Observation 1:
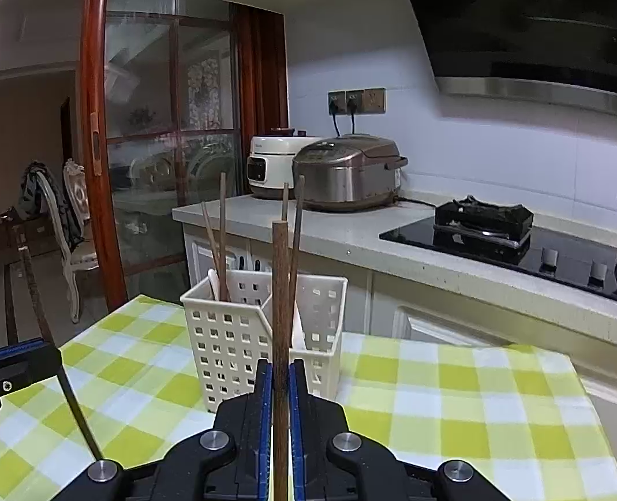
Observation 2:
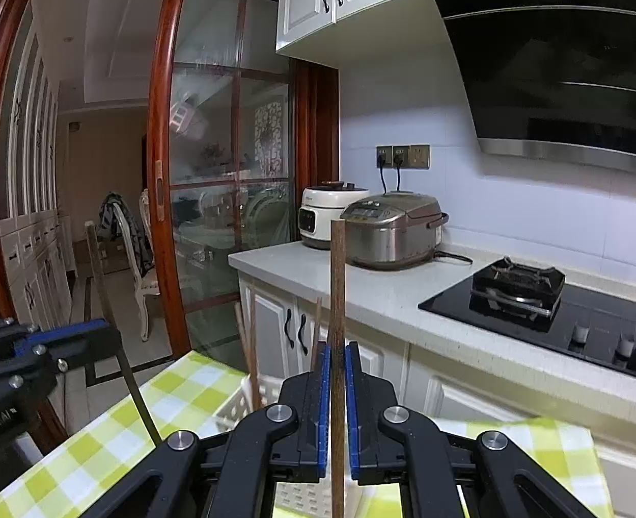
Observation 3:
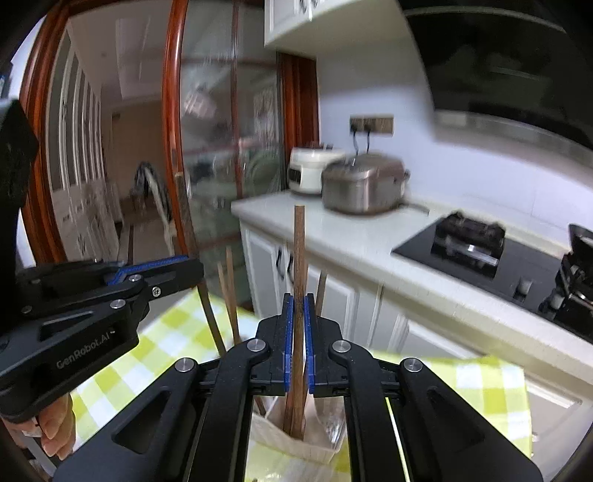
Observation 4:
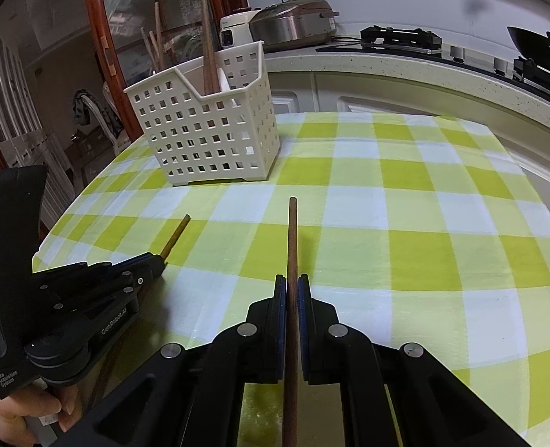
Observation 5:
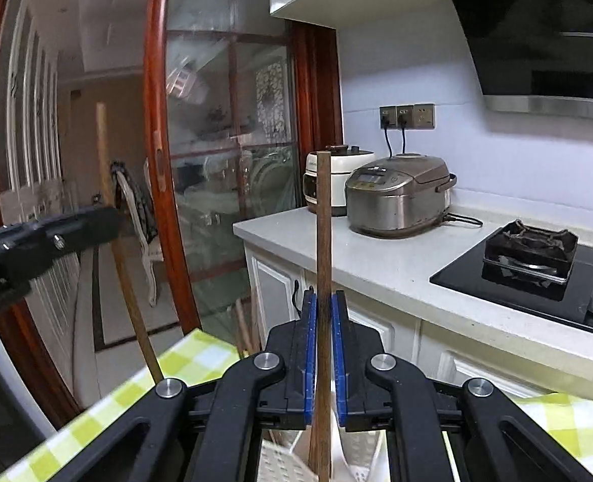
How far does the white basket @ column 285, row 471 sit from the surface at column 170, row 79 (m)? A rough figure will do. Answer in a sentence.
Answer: The direct distance between the surface at column 170, row 79 and the white basket @ column 285, row 471 works out to 1.22 m.
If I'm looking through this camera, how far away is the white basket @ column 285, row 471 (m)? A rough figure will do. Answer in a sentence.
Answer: The range from the camera to the white basket @ column 285, row 471 is 0.24 m.
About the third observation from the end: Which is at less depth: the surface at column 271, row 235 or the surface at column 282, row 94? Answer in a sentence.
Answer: Comparing the surface at column 271, row 235 and the surface at column 282, row 94, the smaller distance from the camera belongs to the surface at column 271, row 235.
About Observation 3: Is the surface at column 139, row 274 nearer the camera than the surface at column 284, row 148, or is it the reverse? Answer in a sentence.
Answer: Of the surface at column 139, row 274 and the surface at column 284, row 148, the one in front from the camera's view is the surface at column 139, row 274.
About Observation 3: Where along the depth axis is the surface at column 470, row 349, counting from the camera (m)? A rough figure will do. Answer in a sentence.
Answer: The distance from the camera to the surface at column 470, row 349 comes out to 0.35 m.
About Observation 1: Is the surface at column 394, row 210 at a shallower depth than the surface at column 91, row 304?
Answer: Yes
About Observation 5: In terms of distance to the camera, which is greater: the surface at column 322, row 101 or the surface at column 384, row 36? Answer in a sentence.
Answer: Of the surface at column 322, row 101 and the surface at column 384, row 36, the camera is farther from the surface at column 322, row 101.
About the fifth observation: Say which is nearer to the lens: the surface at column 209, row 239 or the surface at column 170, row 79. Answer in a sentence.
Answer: Of the surface at column 209, row 239 and the surface at column 170, row 79, the camera is closer to the surface at column 170, row 79.
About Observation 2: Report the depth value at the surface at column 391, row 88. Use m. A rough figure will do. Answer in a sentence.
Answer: From where the picture was taken, the surface at column 391, row 88 is about 1.15 m away.
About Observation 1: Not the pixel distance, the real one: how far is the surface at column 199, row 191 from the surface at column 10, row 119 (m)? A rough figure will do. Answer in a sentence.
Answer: Measured point to point, the surface at column 199, row 191 and the surface at column 10, row 119 are 4.50 m apart.
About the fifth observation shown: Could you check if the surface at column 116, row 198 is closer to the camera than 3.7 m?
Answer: Yes
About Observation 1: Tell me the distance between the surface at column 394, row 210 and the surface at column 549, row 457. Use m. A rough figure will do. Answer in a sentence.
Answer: The vector from the surface at column 394, row 210 to the surface at column 549, row 457 has a length of 0.83 m.
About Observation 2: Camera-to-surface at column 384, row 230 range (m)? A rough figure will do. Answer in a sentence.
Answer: From where the picture was taken, the surface at column 384, row 230 is about 0.87 m away.
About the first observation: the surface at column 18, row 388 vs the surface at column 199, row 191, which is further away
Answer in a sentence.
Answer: Of the surface at column 18, row 388 and the surface at column 199, row 191, the one with the larger depth is the surface at column 199, row 191.
